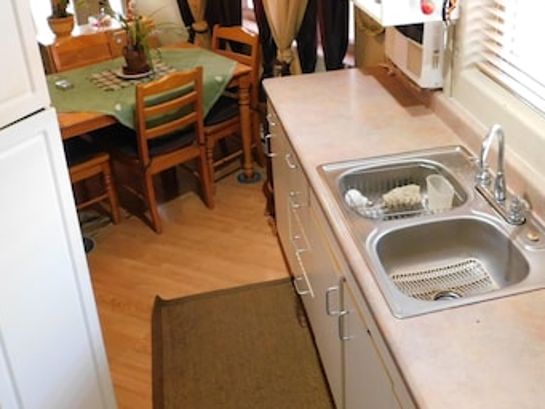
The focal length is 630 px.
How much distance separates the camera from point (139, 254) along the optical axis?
3.33 meters

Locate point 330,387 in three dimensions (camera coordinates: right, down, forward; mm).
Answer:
(220, 671, 2410)

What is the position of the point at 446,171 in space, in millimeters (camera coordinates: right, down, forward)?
(578, -108, 2042)

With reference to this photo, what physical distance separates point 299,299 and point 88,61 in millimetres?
2189

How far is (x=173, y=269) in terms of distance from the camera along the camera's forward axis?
127 inches

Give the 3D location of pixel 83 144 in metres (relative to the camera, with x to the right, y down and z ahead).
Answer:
(-0.99, -0.33, 3.45)

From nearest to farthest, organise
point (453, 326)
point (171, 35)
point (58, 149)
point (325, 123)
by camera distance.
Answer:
point (453, 326) < point (58, 149) < point (325, 123) < point (171, 35)

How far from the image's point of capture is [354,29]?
3250 millimetres

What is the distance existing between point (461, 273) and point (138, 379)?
1.42m

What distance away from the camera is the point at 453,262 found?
1.85 meters

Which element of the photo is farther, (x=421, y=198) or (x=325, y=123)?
(x=325, y=123)

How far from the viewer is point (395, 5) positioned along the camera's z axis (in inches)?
83.1

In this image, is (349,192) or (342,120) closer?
(349,192)

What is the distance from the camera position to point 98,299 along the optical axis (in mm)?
3050

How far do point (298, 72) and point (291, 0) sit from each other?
0.49m

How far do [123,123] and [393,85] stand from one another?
137 cm

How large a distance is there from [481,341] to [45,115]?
118 centimetres

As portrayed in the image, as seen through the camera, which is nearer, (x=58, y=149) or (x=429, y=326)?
(x=429, y=326)

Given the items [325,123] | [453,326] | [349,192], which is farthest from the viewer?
[325,123]

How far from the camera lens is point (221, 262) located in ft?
10.6

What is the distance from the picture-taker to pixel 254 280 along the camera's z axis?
10.1ft

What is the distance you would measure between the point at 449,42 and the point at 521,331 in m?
1.22

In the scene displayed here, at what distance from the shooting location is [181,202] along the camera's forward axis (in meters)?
3.73
